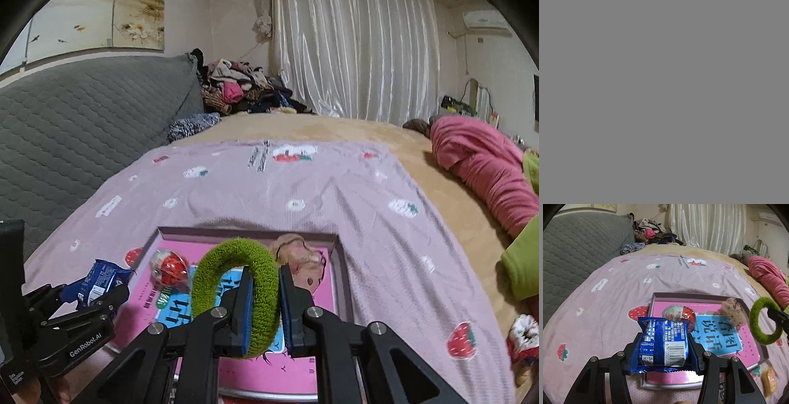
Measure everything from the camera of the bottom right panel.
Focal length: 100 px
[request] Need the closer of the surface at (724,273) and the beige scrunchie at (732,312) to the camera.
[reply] The beige scrunchie at (732,312) is closer to the camera.
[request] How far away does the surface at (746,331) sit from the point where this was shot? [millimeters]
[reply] That's 202 millimeters.
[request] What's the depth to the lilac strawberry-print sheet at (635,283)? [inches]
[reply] Close to 13.5 inches.
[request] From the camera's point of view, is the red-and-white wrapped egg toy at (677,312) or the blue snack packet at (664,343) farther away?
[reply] The red-and-white wrapped egg toy is more distant.
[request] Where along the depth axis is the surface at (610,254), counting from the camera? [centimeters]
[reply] Depth: 70.0 centimeters.
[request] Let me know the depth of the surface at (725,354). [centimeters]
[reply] Maybe 16.4 centimeters.
